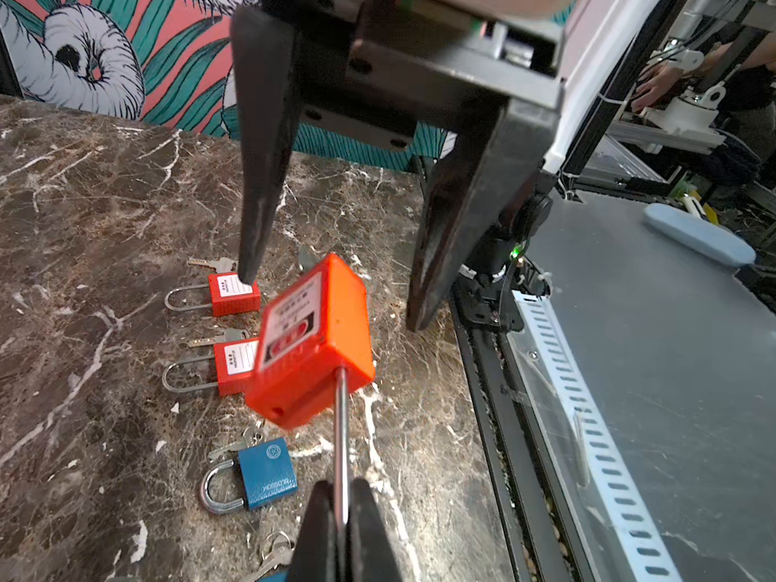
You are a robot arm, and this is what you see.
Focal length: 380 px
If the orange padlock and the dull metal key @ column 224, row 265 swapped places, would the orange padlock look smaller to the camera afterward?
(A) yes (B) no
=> A
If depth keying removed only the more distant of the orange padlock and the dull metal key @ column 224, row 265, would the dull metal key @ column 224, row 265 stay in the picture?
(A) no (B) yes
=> A
